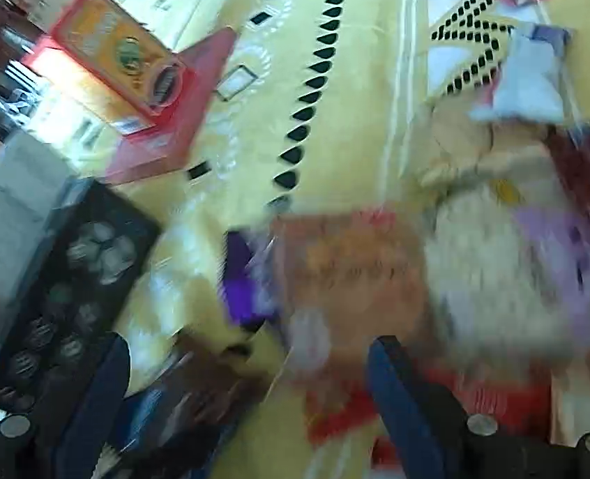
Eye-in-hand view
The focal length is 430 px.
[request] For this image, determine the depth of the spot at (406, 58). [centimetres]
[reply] Depth: 25.5 centimetres.
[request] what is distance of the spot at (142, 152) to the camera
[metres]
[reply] I'd say 0.368 metres.
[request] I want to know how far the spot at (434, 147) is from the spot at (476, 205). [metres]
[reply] approx 0.043 metres
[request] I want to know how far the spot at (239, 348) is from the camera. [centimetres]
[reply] It's roughly 21.5 centimetres from the lens.
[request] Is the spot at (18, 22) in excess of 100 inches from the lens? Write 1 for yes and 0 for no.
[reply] 0
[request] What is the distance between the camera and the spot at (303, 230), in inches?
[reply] 6.9 inches.
